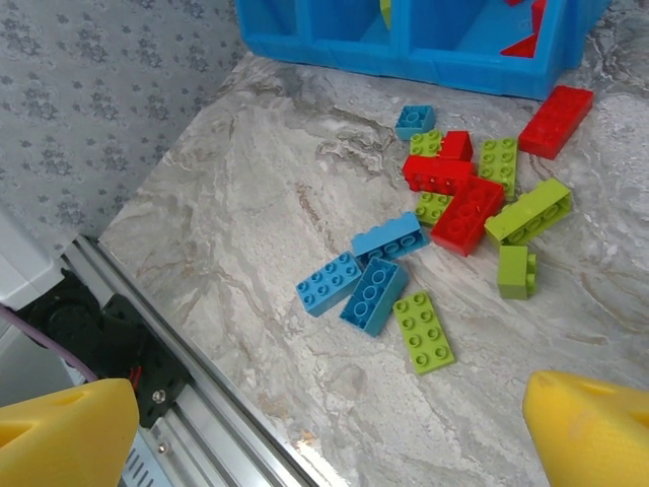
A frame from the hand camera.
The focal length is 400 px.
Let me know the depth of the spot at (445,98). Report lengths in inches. Roughly 17.2 in.
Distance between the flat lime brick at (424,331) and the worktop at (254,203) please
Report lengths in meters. Roughly 0.279 m.
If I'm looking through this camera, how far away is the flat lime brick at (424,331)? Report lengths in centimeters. Roughly 32.0 cm.
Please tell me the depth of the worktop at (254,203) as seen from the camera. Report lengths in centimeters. Roughly 50.3 cm.
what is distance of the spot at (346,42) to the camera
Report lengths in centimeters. Roughly 47.4 cm.
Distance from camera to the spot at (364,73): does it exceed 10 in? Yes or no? Yes.
